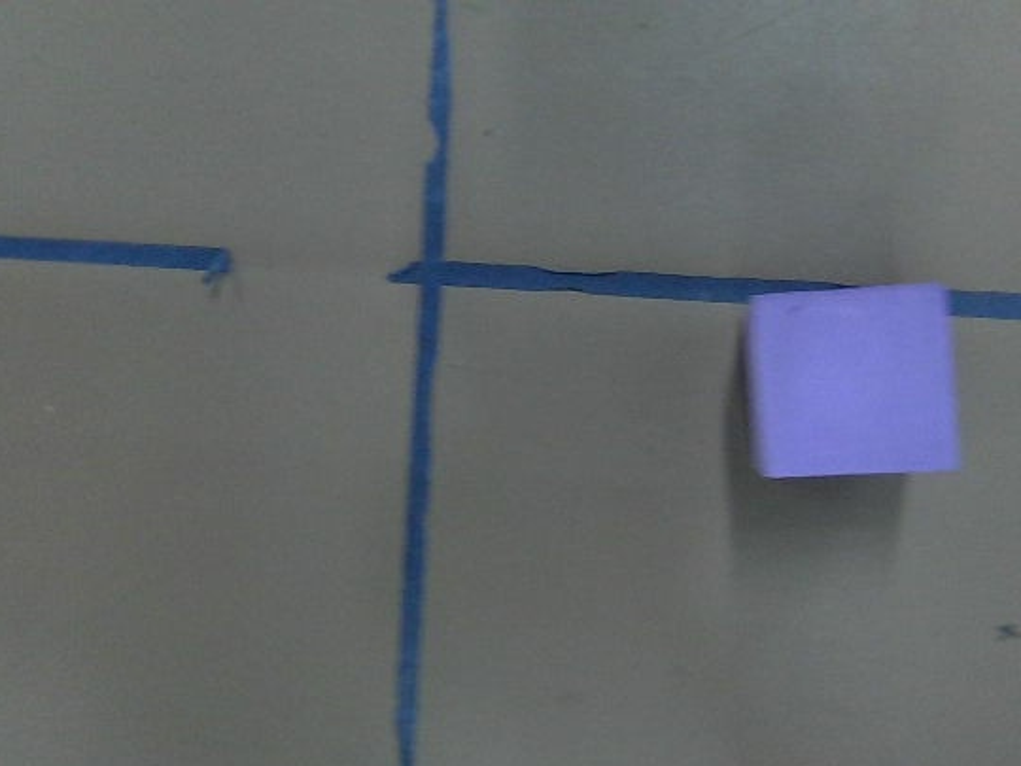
estimated width of the purple block: 6 cm
depth to the purple block: 28 cm
